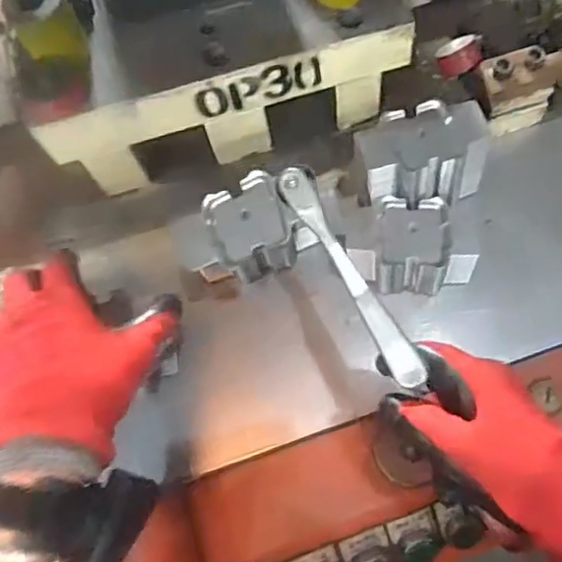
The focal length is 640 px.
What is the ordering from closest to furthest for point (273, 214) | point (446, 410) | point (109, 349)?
point (446, 410), point (109, 349), point (273, 214)

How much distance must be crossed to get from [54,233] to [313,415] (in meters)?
0.261

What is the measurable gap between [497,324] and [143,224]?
0.325 meters

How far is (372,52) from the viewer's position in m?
0.487

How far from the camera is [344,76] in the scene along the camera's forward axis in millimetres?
502

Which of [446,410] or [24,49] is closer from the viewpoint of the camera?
[446,410]

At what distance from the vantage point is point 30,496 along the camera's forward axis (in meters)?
0.350

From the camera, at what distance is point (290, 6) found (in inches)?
18.88

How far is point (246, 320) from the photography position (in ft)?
1.817

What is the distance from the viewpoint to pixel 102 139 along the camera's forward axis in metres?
0.497

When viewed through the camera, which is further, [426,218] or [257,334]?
[257,334]

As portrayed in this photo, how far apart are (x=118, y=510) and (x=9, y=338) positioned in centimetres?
12.0

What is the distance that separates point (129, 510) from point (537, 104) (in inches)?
18.19

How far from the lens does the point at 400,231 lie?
497 millimetres

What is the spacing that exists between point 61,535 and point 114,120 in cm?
28.2

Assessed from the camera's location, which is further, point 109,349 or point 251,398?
point 251,398

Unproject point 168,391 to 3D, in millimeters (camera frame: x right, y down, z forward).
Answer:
(-89, 89, 534)

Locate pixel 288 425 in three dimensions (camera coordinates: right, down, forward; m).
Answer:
(0.008, 0.115, 0.512)

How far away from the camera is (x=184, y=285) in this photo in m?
0.567

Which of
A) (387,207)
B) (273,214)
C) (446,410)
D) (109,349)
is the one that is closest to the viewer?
(446,410)

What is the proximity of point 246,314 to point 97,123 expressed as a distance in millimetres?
192

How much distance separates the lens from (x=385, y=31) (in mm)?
471

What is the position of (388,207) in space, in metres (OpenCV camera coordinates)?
(0.087, -0.059, 0.501)
